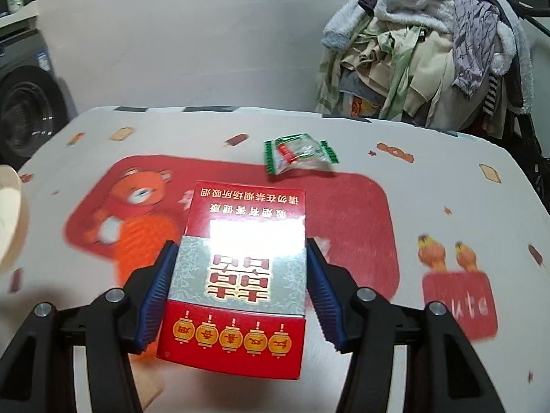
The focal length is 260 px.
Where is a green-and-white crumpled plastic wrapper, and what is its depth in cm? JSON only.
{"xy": [299, 154], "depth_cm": 29.9}
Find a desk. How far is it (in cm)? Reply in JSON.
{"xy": [450, 181], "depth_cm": 26.8}
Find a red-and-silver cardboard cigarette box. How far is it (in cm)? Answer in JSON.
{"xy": [240, 269], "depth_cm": 10.0}
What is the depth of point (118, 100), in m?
1.09
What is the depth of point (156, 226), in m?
0.21
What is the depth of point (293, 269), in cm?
9.8
